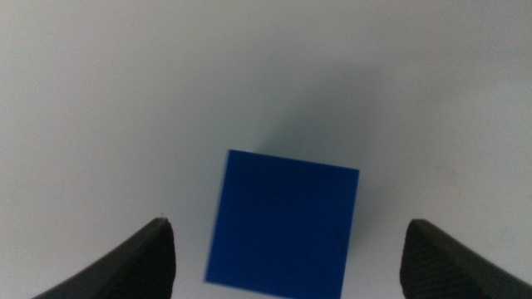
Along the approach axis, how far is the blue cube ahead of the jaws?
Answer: 0.018 m
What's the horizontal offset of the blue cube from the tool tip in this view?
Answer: Right: 0.001 m
